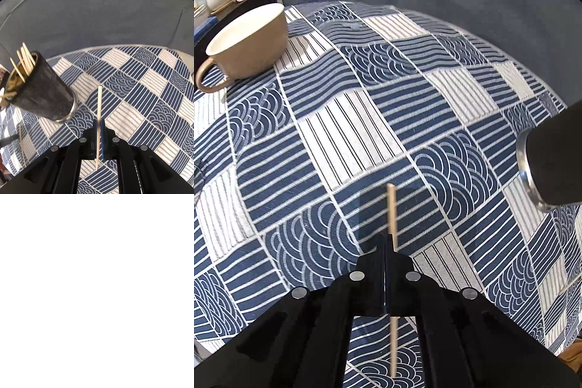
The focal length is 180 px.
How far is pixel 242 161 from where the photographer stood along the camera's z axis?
5.03 inches

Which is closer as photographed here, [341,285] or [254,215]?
[341,285]

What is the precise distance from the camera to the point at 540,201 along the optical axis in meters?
0.164

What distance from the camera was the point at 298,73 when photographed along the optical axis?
14.9 cm

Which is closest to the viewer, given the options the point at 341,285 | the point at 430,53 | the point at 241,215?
the point at 341,285

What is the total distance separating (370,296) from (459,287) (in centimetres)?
11.0

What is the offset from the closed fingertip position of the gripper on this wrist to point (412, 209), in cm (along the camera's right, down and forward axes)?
(2.4, -2.3, 1.6)

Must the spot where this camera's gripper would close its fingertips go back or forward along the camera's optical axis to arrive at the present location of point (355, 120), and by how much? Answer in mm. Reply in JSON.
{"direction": "forward", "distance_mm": 20}

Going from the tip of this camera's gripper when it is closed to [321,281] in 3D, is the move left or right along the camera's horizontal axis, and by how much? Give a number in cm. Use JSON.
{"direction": "left", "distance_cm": 4.8}

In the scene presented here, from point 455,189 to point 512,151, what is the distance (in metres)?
0.100

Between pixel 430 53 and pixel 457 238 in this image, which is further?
pixel 430 53

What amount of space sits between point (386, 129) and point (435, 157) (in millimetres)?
50

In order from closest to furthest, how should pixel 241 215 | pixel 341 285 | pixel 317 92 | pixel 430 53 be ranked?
pixel 341 285 → pixel 241 215 → pixel 317 92 → pixel 430 53

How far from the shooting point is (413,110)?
16.1 cm

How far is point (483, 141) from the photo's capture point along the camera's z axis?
0.169 meters

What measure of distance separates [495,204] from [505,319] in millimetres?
135

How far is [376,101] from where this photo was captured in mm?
156

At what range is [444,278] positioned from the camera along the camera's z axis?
141 mm

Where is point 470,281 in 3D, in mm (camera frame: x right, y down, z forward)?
(78, 81, 145)

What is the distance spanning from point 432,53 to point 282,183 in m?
0.230

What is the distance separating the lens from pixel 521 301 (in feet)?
0.495

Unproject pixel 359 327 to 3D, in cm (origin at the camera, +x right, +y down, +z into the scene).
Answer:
(-2.3, 11.3, 12.3)

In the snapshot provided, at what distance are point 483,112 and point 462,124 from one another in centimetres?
4.1

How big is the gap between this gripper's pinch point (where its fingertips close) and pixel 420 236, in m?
0.033

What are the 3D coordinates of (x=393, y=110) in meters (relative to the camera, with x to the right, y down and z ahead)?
(0.005, -0.077, 0.157)

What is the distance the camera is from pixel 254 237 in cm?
12.1
